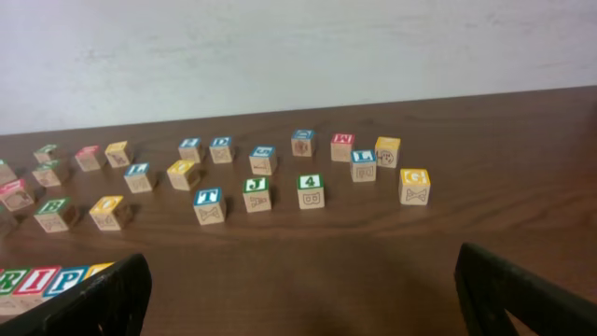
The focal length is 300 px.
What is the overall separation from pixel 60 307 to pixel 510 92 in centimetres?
71.7

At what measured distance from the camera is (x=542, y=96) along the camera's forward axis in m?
0.55

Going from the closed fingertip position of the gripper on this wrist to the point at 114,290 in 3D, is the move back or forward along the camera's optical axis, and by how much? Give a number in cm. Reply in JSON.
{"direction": "back", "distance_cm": 1.9}

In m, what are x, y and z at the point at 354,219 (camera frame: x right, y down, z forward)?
(0.067, 0.060, 0.341)

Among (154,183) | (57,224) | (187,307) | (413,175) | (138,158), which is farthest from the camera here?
(138,158)

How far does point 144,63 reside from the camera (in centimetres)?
57.6

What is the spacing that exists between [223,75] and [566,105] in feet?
2.01

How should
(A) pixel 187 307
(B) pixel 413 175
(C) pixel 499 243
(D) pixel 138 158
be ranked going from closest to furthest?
(A) pixel 187 307
(C) pixel 499 243
(B) pixel 413 175
(D) pixel 138 158

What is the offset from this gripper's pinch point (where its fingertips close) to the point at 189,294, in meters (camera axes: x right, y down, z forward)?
(-0.099, 0.086, 0.189)

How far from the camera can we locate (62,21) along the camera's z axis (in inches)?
21.29

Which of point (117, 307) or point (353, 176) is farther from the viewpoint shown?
point (353, 176)

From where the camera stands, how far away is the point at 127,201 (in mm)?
416

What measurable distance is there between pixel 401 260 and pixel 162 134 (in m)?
0.49

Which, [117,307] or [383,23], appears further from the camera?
[383,23]

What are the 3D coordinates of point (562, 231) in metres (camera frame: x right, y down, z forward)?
(0.263, 0.065, 0.296)

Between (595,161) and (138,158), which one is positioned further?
(138,158)

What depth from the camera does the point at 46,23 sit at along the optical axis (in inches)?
21.40

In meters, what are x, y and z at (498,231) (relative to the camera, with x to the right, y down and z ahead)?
(0.207, 0.066, 0.305)

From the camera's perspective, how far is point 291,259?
0.30 meters

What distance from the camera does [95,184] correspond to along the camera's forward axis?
1.516 feet

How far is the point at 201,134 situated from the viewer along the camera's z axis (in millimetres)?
568

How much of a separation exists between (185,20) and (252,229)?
0.41m

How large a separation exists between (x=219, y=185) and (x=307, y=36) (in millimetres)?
311

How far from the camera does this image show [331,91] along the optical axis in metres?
0.60

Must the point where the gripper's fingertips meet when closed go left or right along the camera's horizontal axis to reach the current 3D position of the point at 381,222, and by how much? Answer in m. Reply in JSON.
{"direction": "right", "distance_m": 0.095}

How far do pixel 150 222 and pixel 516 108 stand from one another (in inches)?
23.98

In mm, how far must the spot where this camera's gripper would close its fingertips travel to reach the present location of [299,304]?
190
